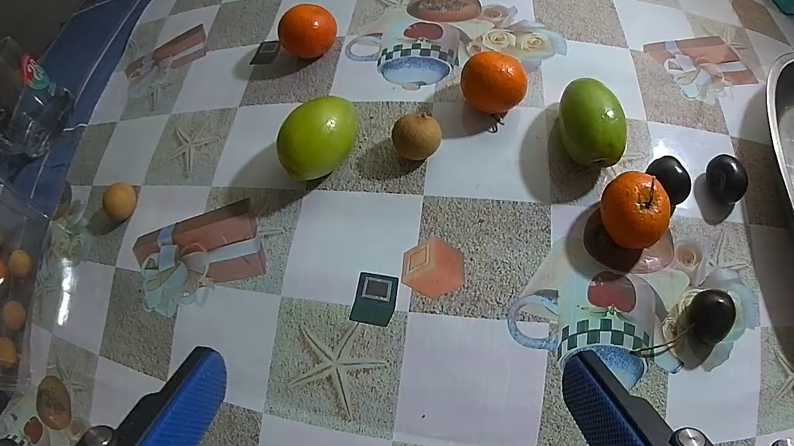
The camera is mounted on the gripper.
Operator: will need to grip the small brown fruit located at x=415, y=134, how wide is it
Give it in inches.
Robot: 1.0 inches
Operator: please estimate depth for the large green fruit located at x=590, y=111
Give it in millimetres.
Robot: 174 millimetres
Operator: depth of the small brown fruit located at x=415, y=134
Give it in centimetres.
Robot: 19.8 centimetres
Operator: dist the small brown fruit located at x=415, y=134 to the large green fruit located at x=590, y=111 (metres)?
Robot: 0.089 metres
